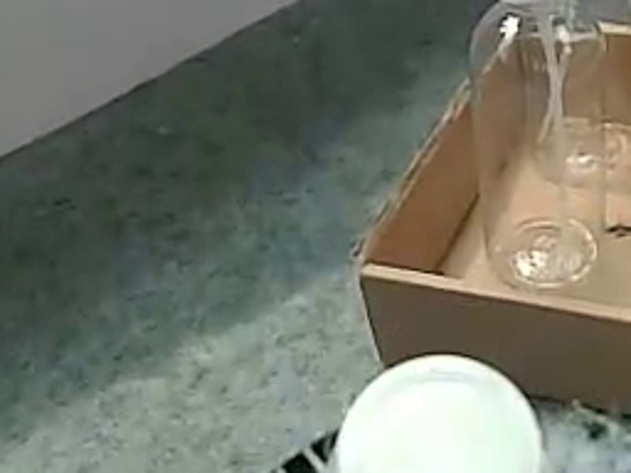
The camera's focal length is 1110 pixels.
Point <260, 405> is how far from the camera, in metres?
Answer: 0.355 m
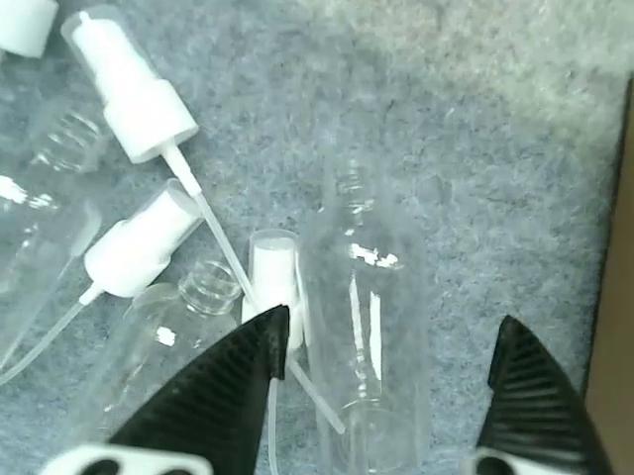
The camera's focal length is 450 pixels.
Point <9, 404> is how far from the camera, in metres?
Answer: 0.198 m
